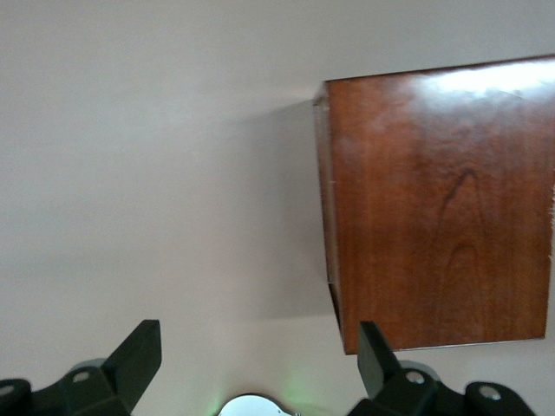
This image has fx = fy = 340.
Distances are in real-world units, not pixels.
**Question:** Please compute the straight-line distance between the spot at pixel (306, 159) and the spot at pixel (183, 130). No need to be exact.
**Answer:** 0.22 m

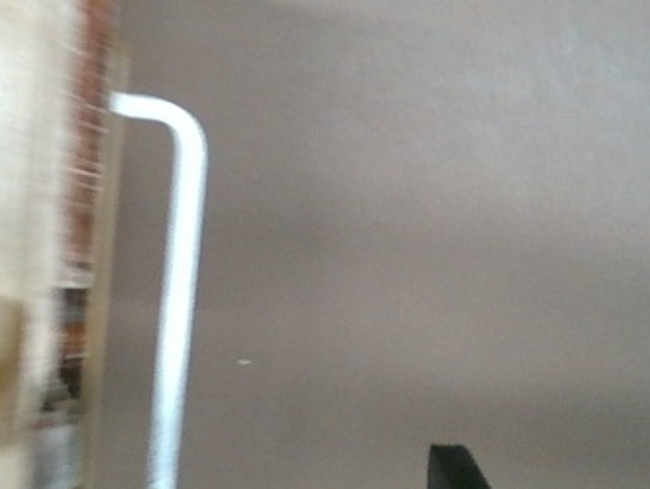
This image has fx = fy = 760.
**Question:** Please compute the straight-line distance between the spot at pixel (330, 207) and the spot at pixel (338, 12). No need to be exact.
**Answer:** 0.11 m

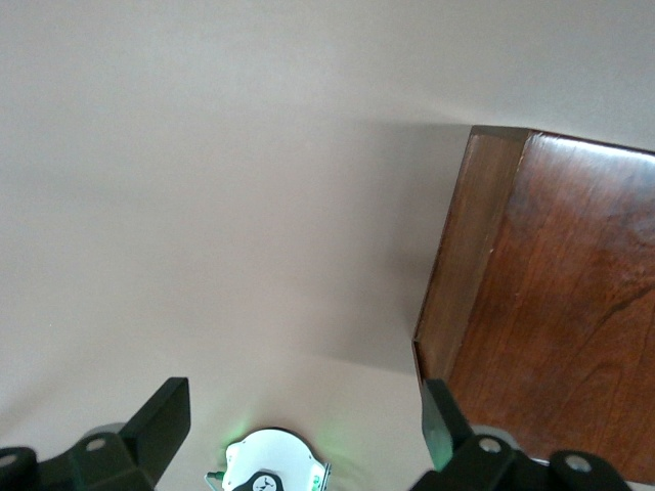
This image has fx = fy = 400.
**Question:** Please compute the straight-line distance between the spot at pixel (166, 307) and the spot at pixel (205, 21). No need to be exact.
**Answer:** 0.44 m

